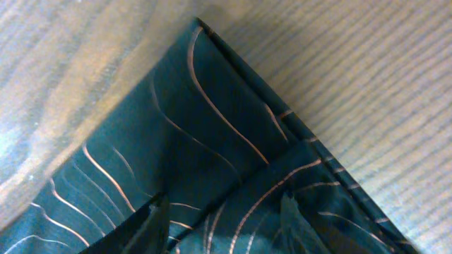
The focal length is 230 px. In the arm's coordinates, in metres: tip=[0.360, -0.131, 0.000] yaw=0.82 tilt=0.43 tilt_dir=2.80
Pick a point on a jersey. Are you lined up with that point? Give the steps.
Jersey: pixel (212, 155)
Going straight down, the gripper lands at: (227, 202)
Error right in the picture ≈ -0.007 m
Error up in the picture ≈ 0.021 m
Picture right, in the arm's axes = (cos(yaw), sin(yaw)) = (cos(0.82), sin(0.82)) = (0.682, 0.731)
Picture up, in the arm's axes = (-sin(yaw), cos(yaw)) = (-0.731, 0.682)
Move = error right · picture right + error up · picture up = -0.007 · (0.682, 0.731) + 0.021 · (-0.731, 0.682) = (-0.020, 0.009) m
New position = tip + move = (0.360, -0.131) + (-0.020, 0.009) = (0.340, -0.122) m
Length of the move = √((-0.020)² + 0.009²) = 0.022 m
Lined up (within 0.02 m)? 0.022 ≥ 0.02, so no
